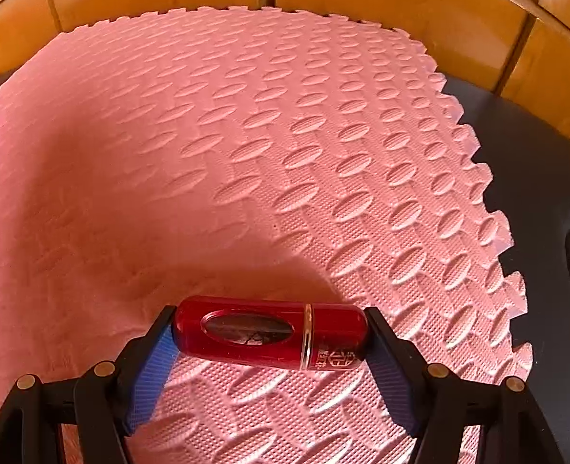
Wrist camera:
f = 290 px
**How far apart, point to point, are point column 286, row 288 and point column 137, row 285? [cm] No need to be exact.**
7

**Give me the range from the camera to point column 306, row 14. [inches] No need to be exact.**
12

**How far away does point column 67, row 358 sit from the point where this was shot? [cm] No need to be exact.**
10

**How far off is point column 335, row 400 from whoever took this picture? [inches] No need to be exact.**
4

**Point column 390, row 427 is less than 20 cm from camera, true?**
yes

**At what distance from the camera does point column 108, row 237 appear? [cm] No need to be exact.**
14

